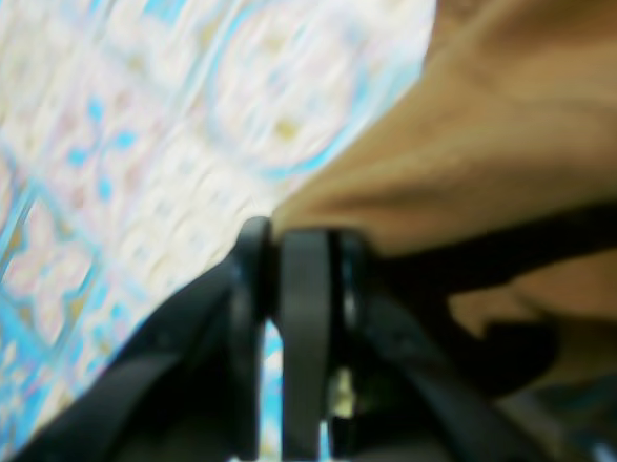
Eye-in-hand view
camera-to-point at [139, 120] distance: 325 millimetres
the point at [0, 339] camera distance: 381 millimetres
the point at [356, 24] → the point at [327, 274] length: 193 millimetres
